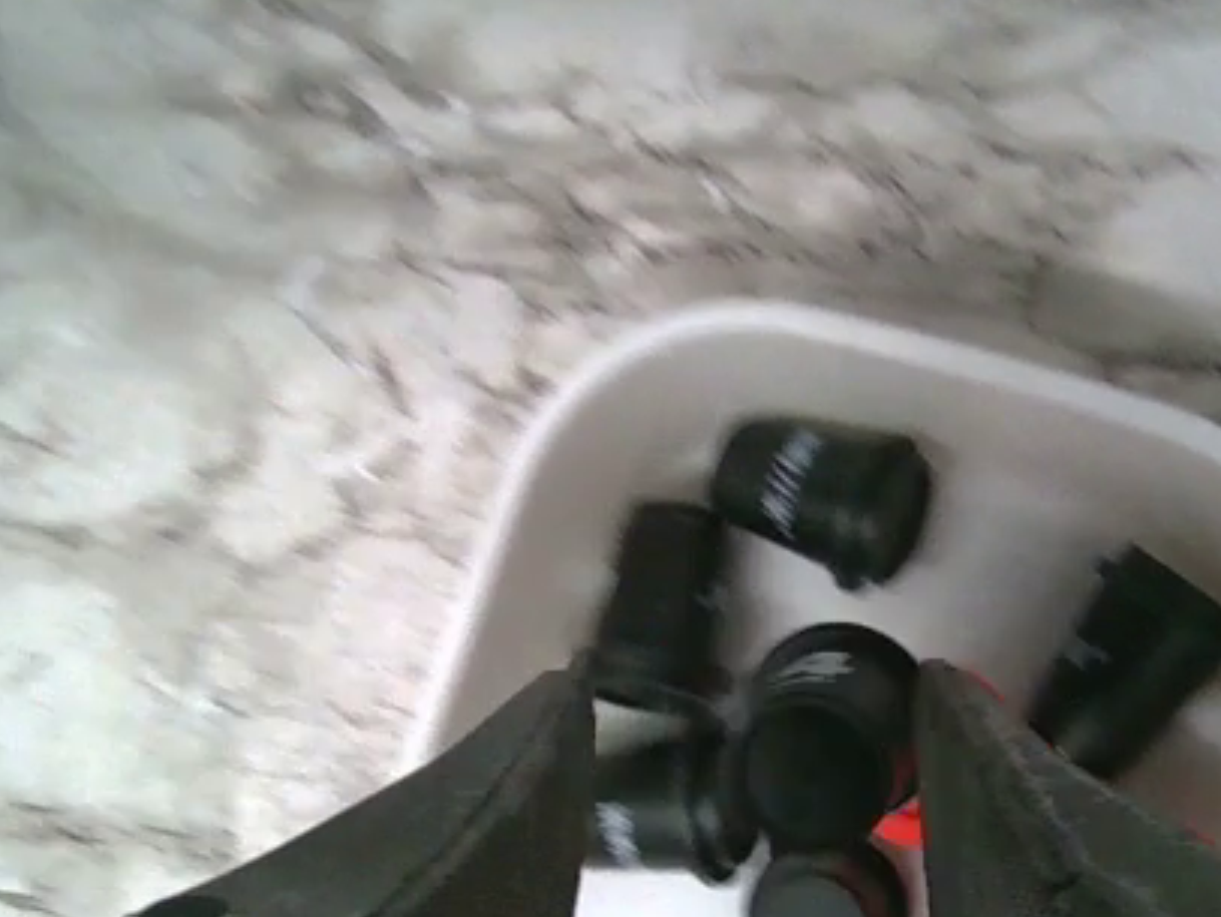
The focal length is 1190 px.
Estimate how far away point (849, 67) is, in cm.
29.6
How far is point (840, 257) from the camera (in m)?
0.290
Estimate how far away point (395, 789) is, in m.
0.101
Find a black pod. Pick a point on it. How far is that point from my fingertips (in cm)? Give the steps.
Where the fingertips would meet: at (725, 700), depth: about 14.9 cm
Black pod: at (840, 497), depth: about 25.0 cm
Forward = object depth - fingertip depth = 25.0 - 14.9 = 10.1 cm
Right of the fingertips: about 2.0 cm
Down from the fingertips: about -3.0 cm
Straight-line distance = sqrt(forward^2 + right^2 + down^2) = sqrt(10.1^2 + 2.0^2 + (-3.0)^2) = 10.7 cm
